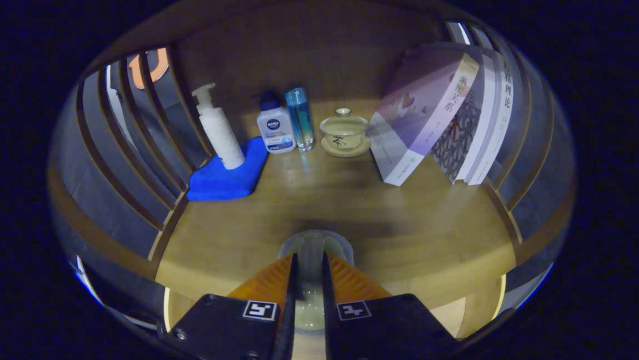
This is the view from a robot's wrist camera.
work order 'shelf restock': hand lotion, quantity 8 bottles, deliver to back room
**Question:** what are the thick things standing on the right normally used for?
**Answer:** reading

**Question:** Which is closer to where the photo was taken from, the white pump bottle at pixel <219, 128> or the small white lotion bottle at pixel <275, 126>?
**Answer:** The white pump bottle

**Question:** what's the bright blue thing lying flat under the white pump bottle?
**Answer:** it's a folded cloth.

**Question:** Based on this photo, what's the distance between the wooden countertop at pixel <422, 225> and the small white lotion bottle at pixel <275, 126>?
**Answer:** 27.9 cm

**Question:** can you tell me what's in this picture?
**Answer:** a gripper reaches over a wooden surface with some bottles, a blue cloth, a lidded cup and a couple of books on it.

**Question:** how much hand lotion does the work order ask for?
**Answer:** it asks for 8 bottles.

